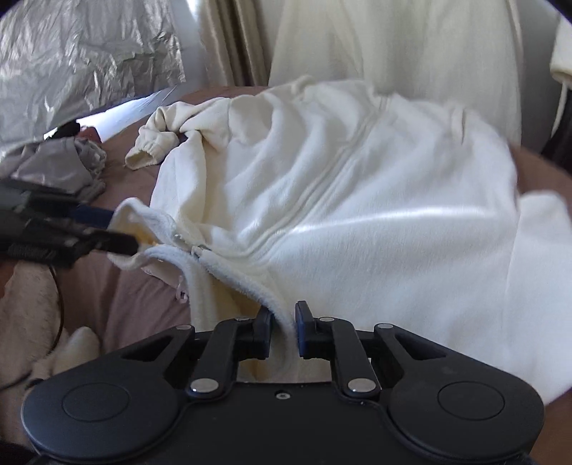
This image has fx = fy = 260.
Measured in 3D, the distance from point (x=211, y=360) to point (x=327, y=33) is 93.9 centimeters.
The scene depth at point (x=156, y=119) is 46.5 centimeters.
The segment joining point (x=156, y=119) and point (x=344, y=143) has a length of 37.2 centimeters.
